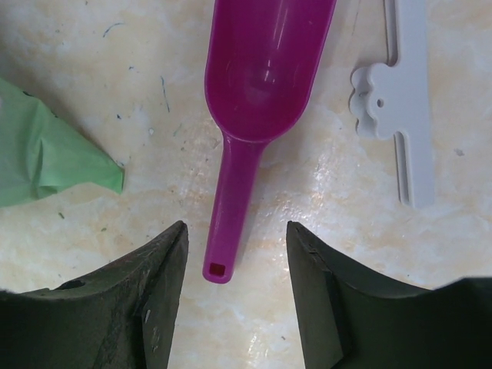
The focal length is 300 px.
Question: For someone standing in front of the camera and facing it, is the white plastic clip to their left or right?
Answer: Left

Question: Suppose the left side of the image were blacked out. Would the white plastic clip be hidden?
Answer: No

